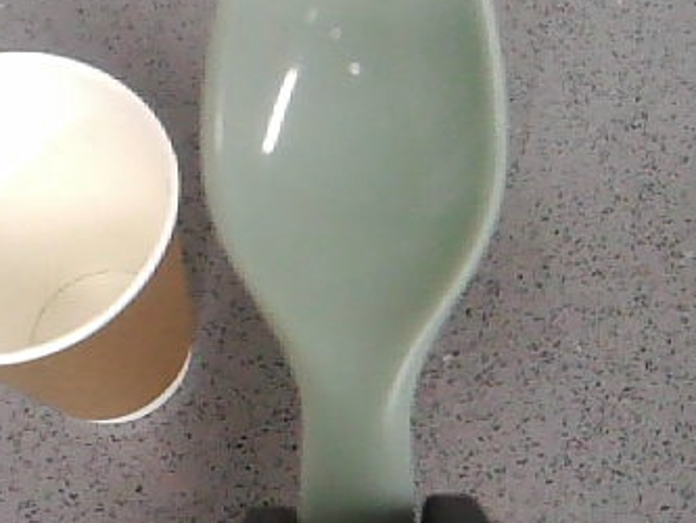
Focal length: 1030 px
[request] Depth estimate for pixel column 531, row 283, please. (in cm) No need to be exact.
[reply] 40 cm
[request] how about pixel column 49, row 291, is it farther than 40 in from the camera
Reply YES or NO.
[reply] NO
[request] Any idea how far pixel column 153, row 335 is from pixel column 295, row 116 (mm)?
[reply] 174 mm
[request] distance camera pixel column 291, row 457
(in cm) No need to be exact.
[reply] 37 cm
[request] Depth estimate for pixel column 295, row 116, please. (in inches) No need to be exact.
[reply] 6 in
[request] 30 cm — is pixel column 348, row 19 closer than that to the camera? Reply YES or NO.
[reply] YES
